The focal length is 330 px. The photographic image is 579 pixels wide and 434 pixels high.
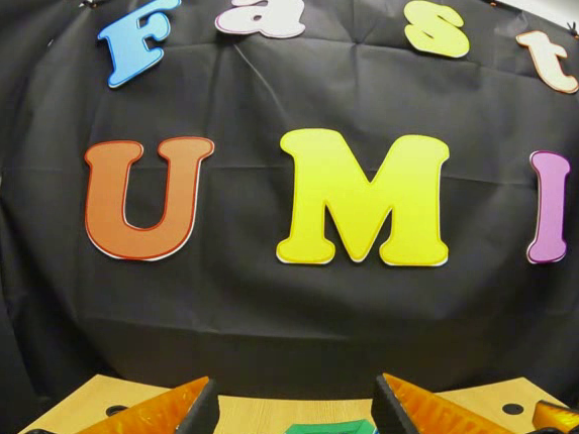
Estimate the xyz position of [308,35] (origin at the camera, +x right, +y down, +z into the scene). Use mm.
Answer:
(40, -498, 663)

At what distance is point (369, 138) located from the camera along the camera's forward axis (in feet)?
2.060

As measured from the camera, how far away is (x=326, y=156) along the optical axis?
623 mm

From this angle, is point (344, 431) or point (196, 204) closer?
point (344, 431)

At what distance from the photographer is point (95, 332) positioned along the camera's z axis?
1.919ft

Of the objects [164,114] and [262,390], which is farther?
[164,114]

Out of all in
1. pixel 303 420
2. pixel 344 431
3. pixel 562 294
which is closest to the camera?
pixel 344 431

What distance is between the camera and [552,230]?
57.1 centimetres

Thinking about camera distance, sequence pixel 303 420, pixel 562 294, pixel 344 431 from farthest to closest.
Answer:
pixel 562 294 > pixel 303 420 > pixel 344 431

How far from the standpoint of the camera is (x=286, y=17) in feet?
2.202

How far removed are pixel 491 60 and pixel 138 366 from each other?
3.979 ft

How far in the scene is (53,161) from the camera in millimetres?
609

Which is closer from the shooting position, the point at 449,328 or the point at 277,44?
the point at 449,328

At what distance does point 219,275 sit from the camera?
0.598 metres

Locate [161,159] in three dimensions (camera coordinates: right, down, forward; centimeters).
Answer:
(-27.2, -14.3, 64.2)

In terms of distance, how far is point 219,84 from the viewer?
0.655 m

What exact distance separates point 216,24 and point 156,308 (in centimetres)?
77.3

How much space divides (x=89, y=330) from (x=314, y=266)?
53.2cm

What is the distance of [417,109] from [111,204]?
695mm

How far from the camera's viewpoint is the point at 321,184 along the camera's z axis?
61.7 cm

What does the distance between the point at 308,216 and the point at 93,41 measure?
2.793ft

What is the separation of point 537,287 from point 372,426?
1.666 feet

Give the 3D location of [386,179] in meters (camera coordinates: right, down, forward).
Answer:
(0.188, -0.087, 0.610)
